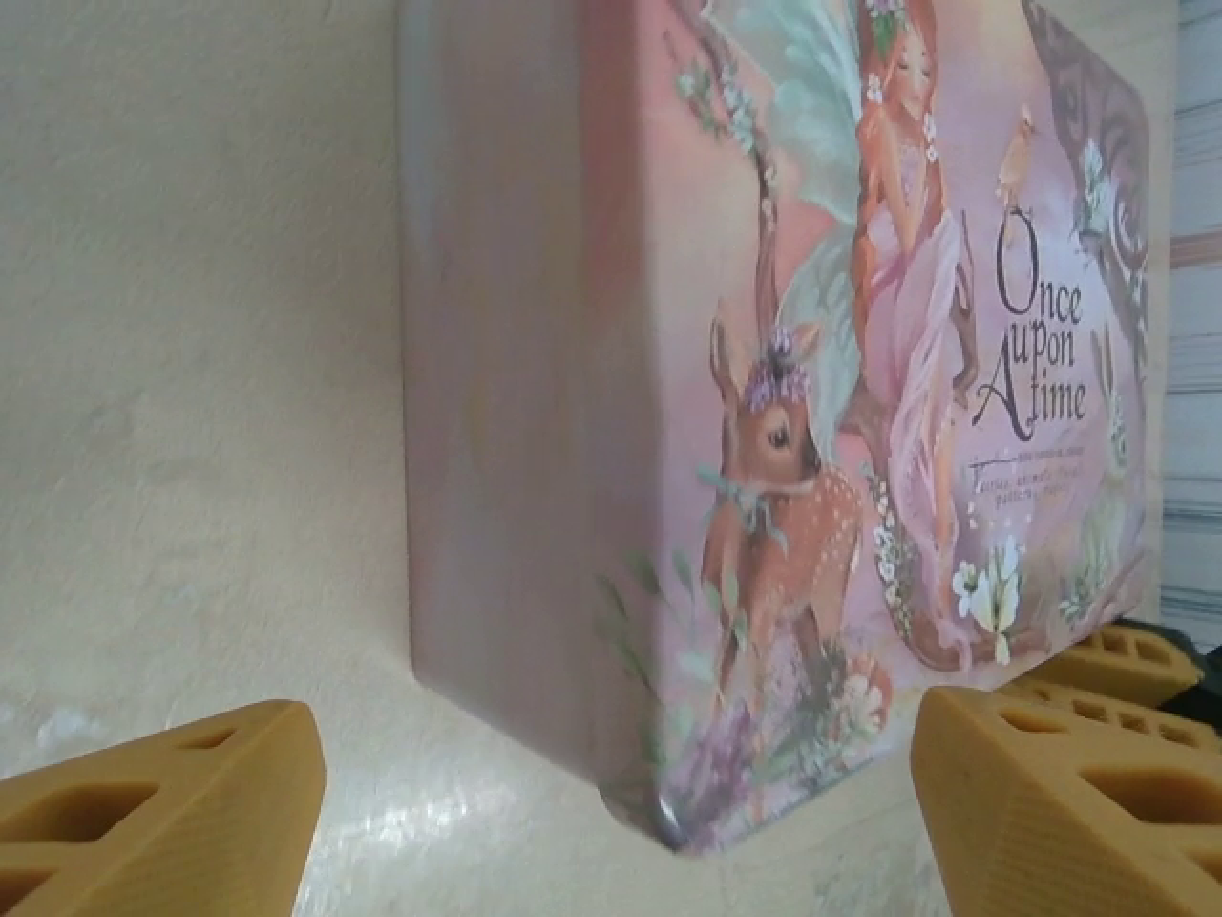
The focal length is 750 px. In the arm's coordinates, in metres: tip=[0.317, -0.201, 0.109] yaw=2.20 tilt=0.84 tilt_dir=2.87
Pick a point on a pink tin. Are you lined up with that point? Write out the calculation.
Pink tin: at (774, 277)
Going straight down, the gripper lands at: (330, 615)
Offset right in the image ≈ 0.039 m
Offset up in the image ≈ 0.064 m
Image right, in the arm's axes = (cos(yaw), sin(yaw)) = (cos(2.20), sin(2.20)) = (-0.589, 0.808)
Image up, in the arm's axes = (-sin(yaw), cos(yaw)) = (-0.808, -0.589)
Move = offset right × image right + offset up × image up = 0.039 × (-0.589, 0.808) + 0.064 × (-0.808, -0.589) = (-0.075, -0.006) m
Target = tip + move = (0.317, -0.201) + (-0.075, -0.006) = (0.242, -0.207) m
Distance to move = √((-0.075)² + (-0.006)²) = 0.075 m
Lined up (within 0.02 m)? 0.075 ≥ 0.02, so no
